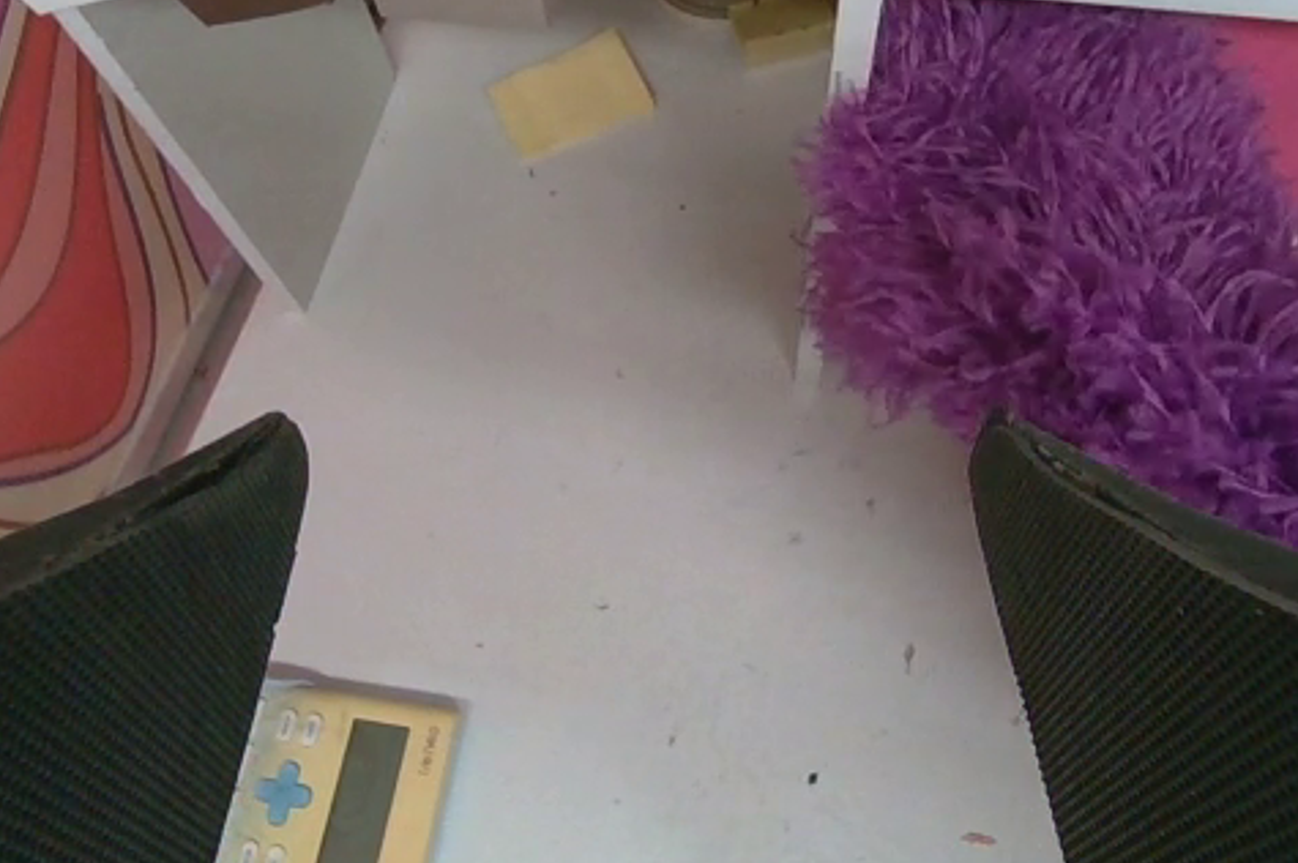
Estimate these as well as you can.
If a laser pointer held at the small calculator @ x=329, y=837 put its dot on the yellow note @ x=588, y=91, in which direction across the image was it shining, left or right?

Right

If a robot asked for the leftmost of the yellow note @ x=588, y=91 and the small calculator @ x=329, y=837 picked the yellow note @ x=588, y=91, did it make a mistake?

Yes

